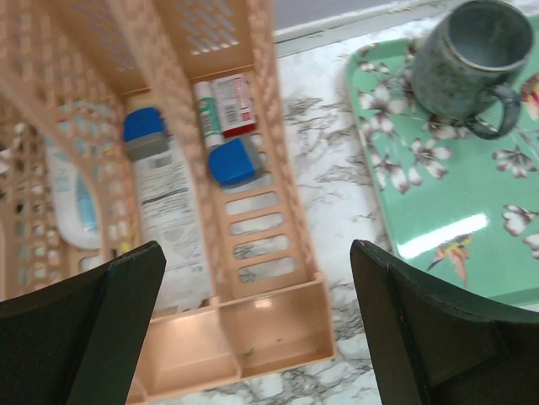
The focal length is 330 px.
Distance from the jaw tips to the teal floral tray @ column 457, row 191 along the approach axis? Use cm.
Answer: 15.0
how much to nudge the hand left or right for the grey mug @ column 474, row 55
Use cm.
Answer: 20.3 to the right
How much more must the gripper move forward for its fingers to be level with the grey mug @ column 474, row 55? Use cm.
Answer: 22.9
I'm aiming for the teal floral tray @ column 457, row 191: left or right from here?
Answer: right
